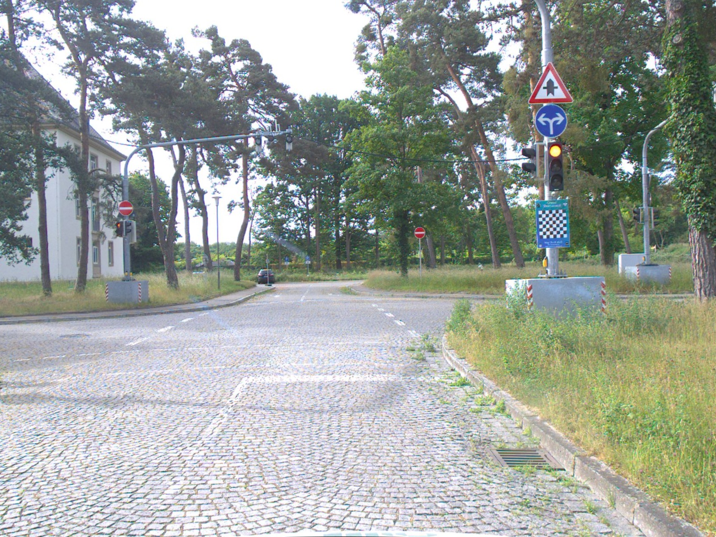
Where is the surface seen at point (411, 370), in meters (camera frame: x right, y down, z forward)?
(0.80, 1.45, 10.88)

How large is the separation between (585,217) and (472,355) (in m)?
34.7

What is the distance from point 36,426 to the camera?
7535 mm

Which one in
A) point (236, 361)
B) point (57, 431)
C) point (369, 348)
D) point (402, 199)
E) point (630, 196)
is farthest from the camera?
point (630, 196)

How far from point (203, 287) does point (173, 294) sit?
3585 mm

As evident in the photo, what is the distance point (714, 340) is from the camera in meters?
9.74

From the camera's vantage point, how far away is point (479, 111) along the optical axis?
43293mm

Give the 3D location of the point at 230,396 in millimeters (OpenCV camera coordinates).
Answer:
(-1530, 1467, 8665)

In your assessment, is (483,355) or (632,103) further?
(632,103)

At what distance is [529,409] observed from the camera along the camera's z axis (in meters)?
7.50

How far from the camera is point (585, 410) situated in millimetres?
6386

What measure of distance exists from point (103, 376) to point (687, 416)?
8.75m

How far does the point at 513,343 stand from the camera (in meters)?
9.78

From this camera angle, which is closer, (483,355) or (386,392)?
(386,392)

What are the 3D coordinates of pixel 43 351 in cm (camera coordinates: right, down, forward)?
(-669, 169, 1523)

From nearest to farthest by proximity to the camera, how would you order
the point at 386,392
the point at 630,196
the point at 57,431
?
the point at 57,431 → the point at 386,392 → the point at 630,196

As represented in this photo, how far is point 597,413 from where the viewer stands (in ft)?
20.8

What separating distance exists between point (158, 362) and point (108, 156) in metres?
56.8

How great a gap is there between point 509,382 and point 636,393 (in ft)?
8.37

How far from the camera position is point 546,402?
735 centimetres

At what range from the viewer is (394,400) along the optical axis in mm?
8378

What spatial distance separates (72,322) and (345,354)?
1398cm

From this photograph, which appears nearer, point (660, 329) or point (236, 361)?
point (660, 329)
